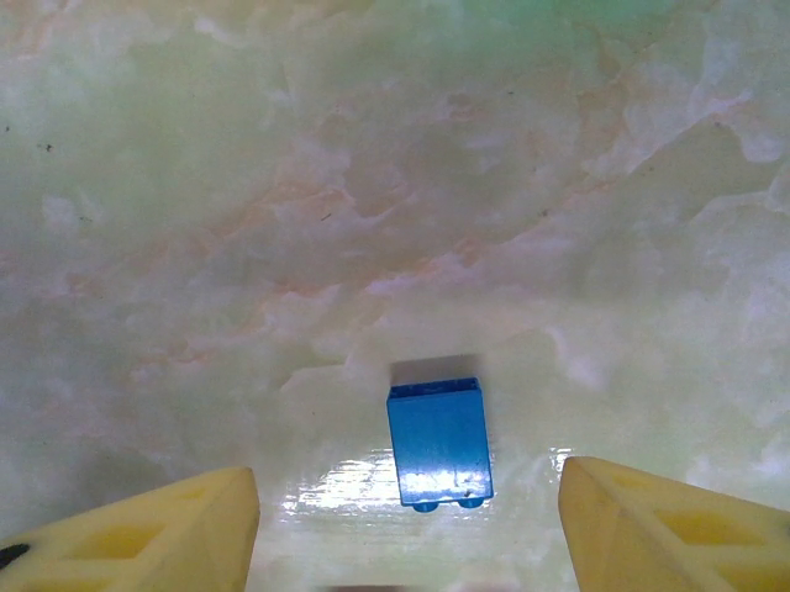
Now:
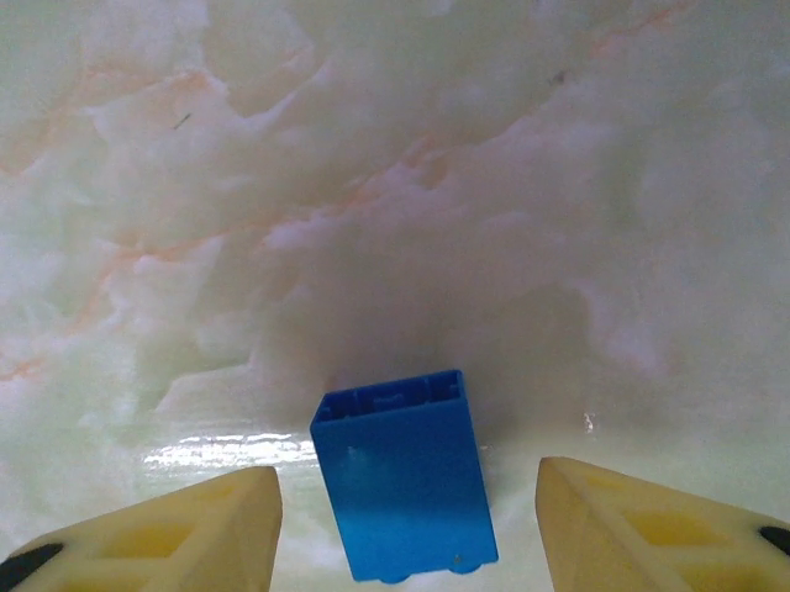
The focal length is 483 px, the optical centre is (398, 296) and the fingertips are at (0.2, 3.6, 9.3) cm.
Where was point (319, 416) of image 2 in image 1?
[389, 396]
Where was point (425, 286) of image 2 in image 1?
[459, 324]
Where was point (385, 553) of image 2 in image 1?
[424, 488]
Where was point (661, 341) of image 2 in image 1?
[599, 368]
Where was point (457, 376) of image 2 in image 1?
[475, 380]
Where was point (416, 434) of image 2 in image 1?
[450, 410]
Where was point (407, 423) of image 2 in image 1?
[445, 403]
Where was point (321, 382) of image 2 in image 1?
[389, 379]
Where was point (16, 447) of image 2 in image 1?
[184, 407]
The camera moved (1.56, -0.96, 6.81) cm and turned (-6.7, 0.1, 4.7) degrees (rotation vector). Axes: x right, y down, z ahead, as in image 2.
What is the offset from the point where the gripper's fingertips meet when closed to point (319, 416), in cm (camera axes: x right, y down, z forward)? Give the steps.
Match in image 1: (389, 396)
Lens distortion: small
Without the rotation = (389, 396) rotated by (6.7, -0.1, -4.7) degrees = (394, 339)
Disparity in y = 339 - 416 = -77 px
Pixels from centre = 339 - 296 = 43 px
Depth = (focal length * move down - pixels from centre * move ahead) / disparity = (483 * (-0.96) - 43 * 6.81) / (-77) = (-463.68 - 292.83) / (-77) = -756.51 / (-77) = 9.8 cm
Right of the camera = (x - centre x) * depth / focal length = (319 - 398) * 9.8 / 483 = -1.6 cm
Down from the camera = (y - centre y) * depth / focal length = (416 - 296) * 9.8 / 483 = 2.4 cm
From the fingertips = (right, down, depth) - fingertips = (-1.6, 2.4, 9.8) - (0.2, 3.6, 9.3) = (-1.8, -1.2, 0.5) cm
Between the fingers? maybe
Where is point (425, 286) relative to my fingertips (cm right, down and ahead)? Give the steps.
Match in image 1: (459, 324)
Lens distortion: small
Without the rotation = (459, 324) rotated by (6.7, -0.1, -4.7) degrees = (458, 262)
Disparity in x = 458 - 425 = 33 px
Pixels from centre = 458 - 398 = 60 px
Depth = (focal length * move right - pixels from centre * move ahead) / disparity = (483 * 1.56 - 60 * 6.81) / 33 = (753.48 - 408.6) / 33 = 344.88 / 33 = 10.5 cm
Right of the camera = (x - centre x) * depth / focal length = (425 - 398) * 10.5 / 483 = 0.6 cm
Down from the camera = (y - centre y) * depth / focal length = (286 - 296) * 10.5 / 483 = -0.2 cm
From the fingertips = (right, down, depth) - fingertips = (0.6, -0.2, 10.5) - (0.2, 3.6, 9.3) = (0.4, -3.8, 1.2) cm
Between the fingers? no
